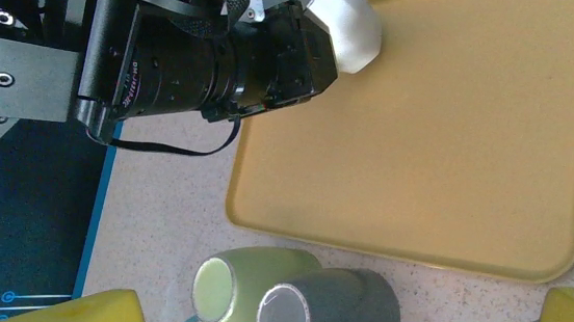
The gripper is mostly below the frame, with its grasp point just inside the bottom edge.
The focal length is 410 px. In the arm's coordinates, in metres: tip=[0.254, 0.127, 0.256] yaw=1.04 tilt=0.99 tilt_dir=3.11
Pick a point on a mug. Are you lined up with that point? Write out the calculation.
Mug: pixel (338, 6)
Going straight down, the gripper lands at: (550, 309)
Error right in the picture ~ -0.102 m
Error up in the picture ~ 0.243 m
Picture right, in the arm's axes = (cos(yaw), sin(yaw)) = (cos(1.04), sin(1.04)) = (0.506, 0.862)
Picture up, in the arm's axes = (-sin(yaw), cos(yaw)) = (-0.862, 0.506)
Move = error right * picture right + error up * picture up = -0.102 * (0.506, 0.862) + 0.243 * (-0.862, 0.506) = (-0.261, 0.035) m
New position = tip + move = (0.254, 0.127) + (-0.261, 0.035) = (-0.007, 0.162) m
Length of the move = sqrt((-0.261)**2 + 0.035**2) = 0.263 m
Lined up (within 0.02 m)? 0.263 >= 0.02, so no
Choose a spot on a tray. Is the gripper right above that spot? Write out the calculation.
Tray: pixel (468, 133)
Going straight down, the gripper lands at: (550, 309)
Error right in the picture ~ -0.038 m
Error up in the picture ~ 0.141 m
Picture right, in the arm's axes = (cos(yaw), sin(yaw)) = (cos(1.04), sin(1.04)) = (0.506, 0.862)
Picture up, in the arm's axes = (-sin(yaw), cos(yaw)) = (-0.862, 0.506)
Move = error right * picture right + error up * picture up = -0.038 * (0.506, 0.862) + 0.141 * (-0.862, 0.506) = (-0.141, 0.039) m
New position = tip + move = (0.254, 0.127) + (-0.141, 0.039) = (0.113, 0.166) m
Length of the move = sqrt((-0.141)**2 + 0.039**2) = 0.146 m
Lined up (within 0.02 m)? 0.146 >= 0.02, so no
